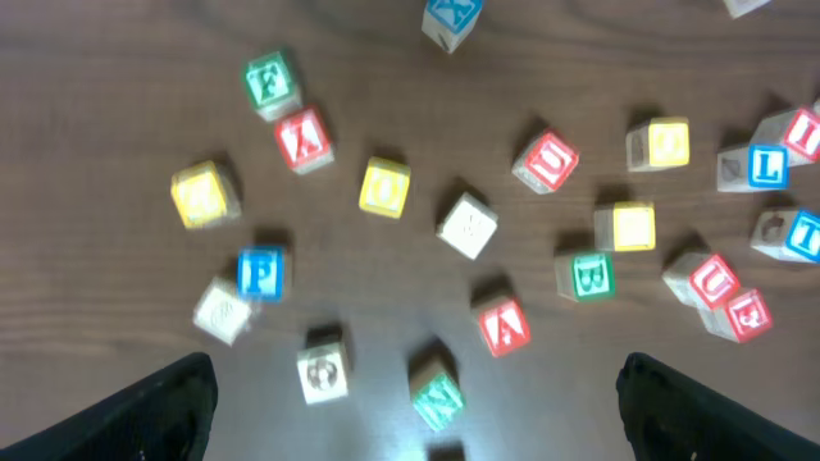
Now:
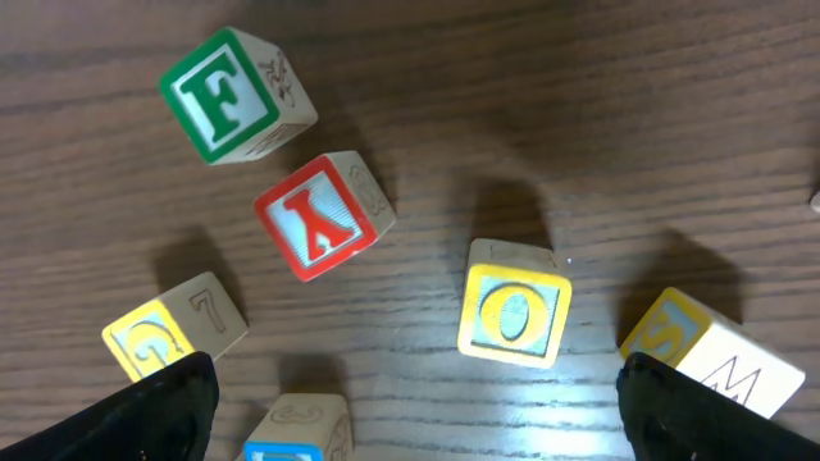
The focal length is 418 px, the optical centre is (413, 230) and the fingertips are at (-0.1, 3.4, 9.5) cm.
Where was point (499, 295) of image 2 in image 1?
[379, 182]
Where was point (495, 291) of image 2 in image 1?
[378, 180]
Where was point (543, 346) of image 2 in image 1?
[396, 207]
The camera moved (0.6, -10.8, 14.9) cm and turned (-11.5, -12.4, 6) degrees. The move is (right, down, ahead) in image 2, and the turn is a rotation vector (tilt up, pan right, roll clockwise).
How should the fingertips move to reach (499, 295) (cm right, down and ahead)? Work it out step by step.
Match in image 1: (379, 182)
Lens distortion: small
Without the rotation = (379, 182) rotated by (11.5, 12.4, -6) degrees = (461, 92)
Shift in y = 92 - 295 = -203 px
Pixels from centre = 92 - 230 = -138 px
Depth = (focal length · move down - pixels from centre · move ahead) / shift = (418 · (-10.8) - (-138) · 14.9) / (-203) = (-4514.4 - (-2056.2)) / (-203) = -2458.2 / (-203) = 12.1 cm
Right of the camera = (x - centre x) · depth / focal length = (499 - 413) · 12.1 / 418 = 2.5 cm
Down from the camera = (y - centre y) · depth / focal length = (295 - 230) · 12.1 / 418 = 1.9 cm
From the fingertips = (right, down, depth) - fingertips = (2.5, 1.9, 12.1) - (-0.1, 3.4, 9.5) = (2.6, -1.5, 2.6) cm
Would closing now pinch that exact spot? no
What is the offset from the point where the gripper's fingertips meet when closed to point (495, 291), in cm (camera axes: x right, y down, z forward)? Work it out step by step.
Match in image 1: (378, 180)
Lens distortion: small
Without the rotation = (378, 180) rotated by (11.5, 12.4, -6) degrees = (460, 90)
Shift in y = 90 - 291 = -201 px
Pixels from centre = 90 - 230 = -140 px
Depth = (focal length · move down - pixels from centre · move ahead) / shift = (418 · (-10.8) - (-140) · 14.9) / (-201) = (-4514.4 - (-2086)) / (-201) = -2428.4 / (-201) = 12.1 cm
Right of the camera = (x - centre x) · depth / focal length = (495 - 413) · 12.1 / 418 = 2.4 cm
Down from the camera = (y - centre y) · depth / focal length = (291 - 230) · 12.1 / 418 = 1.8 cm
From the fingertips = (right, down, depth) - fingertips = (2.4, 1.8, 12.1) - (-0.1, 3.4, 9.5) = (2.5, -1.6, 2.6) cm
Would closing now pinch that exact spot? no
